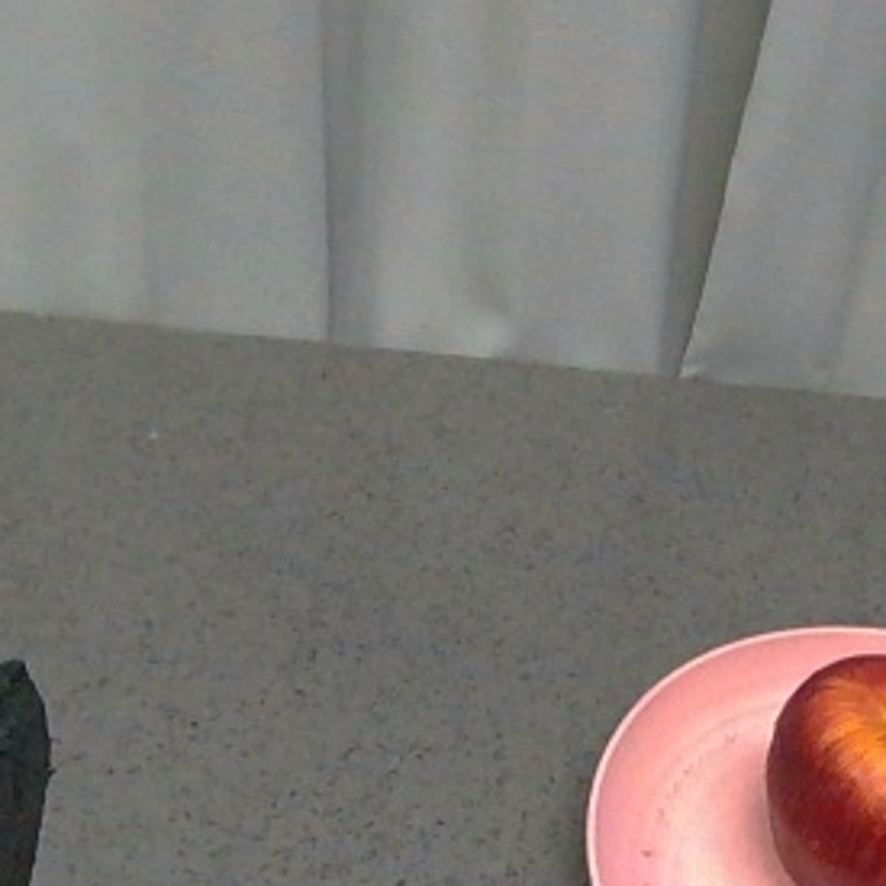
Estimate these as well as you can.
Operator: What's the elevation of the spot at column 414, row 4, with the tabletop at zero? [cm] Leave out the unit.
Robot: 19.2
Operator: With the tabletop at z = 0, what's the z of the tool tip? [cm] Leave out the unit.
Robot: 28.1
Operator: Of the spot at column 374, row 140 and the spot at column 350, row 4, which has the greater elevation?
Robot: spot at column 350, row 4
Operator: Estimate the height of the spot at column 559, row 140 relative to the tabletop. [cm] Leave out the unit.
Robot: 13.1
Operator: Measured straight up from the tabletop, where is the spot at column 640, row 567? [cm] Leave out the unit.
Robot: 0.0
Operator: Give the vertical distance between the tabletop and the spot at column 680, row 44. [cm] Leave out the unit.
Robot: 18.5
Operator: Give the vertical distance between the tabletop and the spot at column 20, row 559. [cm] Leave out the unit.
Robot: 0.0
